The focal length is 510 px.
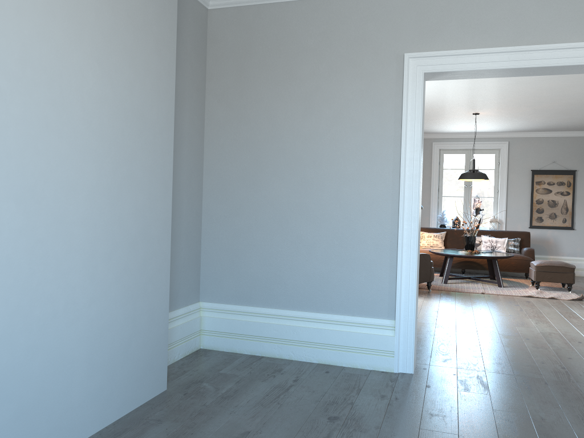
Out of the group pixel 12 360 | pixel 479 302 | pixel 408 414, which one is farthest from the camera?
pixel 479 302

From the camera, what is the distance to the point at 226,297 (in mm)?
3924

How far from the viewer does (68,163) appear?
2.21 m

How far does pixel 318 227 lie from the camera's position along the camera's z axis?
3699mm

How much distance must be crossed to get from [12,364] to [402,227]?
244 cm

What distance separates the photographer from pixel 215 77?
155 inches

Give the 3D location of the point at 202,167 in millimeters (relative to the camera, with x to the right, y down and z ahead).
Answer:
(-700, -375, 3968)

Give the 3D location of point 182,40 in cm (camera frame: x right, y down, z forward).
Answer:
(-78, -125, 361)

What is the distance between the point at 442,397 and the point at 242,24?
2983mm

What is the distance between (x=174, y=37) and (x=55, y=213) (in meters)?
1.38

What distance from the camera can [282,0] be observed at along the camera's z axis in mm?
3767

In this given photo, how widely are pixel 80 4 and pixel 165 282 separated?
1.53 metres

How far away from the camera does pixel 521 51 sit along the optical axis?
3.25m

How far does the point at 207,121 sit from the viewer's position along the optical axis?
3.97 meters

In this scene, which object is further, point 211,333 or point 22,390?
point 211,333

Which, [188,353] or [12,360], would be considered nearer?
[12,360]

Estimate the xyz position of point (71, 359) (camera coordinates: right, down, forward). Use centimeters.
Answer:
(-99, 64, 226)

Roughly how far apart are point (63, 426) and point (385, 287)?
2.17 metres

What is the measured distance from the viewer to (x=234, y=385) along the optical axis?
3142mm

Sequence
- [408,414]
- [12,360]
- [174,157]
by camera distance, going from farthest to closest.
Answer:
[174,157] > [408,414] > [12,360]

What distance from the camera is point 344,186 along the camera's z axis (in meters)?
3.64

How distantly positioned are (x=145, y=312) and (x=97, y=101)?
1.16 metres

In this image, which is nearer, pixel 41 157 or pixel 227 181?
pixel 41 157
